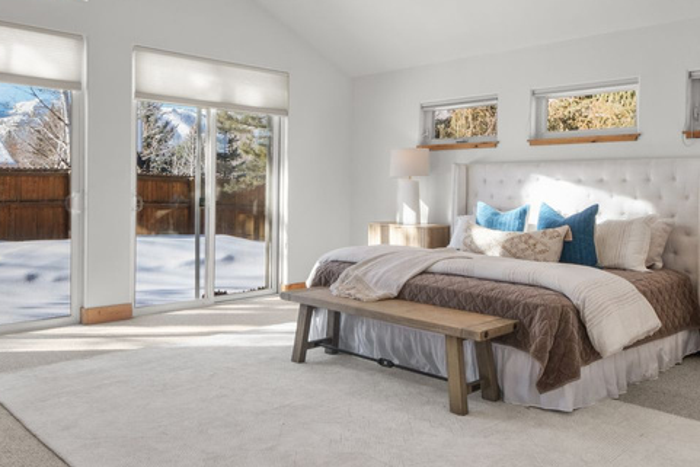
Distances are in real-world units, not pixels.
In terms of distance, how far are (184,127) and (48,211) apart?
1.41 metres

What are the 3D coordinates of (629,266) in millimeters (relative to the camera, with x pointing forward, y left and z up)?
(4576, -1798, -213)

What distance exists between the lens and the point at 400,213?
21.8 feet

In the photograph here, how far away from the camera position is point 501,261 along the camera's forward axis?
4.03 m

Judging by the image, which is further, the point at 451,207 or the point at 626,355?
the point at 451,207

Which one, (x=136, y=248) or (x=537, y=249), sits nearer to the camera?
(x=537, y=249)

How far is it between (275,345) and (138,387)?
121 cm

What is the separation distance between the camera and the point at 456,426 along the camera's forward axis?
3.12 meters

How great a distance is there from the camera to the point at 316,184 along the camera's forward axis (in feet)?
22.6

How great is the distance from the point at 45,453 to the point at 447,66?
4.81m

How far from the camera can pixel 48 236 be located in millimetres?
4957

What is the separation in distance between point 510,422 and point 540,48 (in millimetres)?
3479

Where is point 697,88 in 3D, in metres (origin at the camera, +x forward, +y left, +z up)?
(4.92, -2.41, 1.02)

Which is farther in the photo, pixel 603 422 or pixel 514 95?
pixel 514 95

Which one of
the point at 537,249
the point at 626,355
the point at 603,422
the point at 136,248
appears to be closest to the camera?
the point at 603,422

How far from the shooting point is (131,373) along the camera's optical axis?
3.81 metres

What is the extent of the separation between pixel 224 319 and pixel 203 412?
229cm

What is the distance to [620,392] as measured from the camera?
3.74 metres

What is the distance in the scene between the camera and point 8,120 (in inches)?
184

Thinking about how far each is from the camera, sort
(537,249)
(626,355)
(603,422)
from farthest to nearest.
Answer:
(537,249)
(626,355)
(603,422)

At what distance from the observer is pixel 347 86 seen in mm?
7146

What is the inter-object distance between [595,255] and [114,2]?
4018mm

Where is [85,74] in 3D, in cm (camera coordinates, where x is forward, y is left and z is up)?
(502, 202, 120)
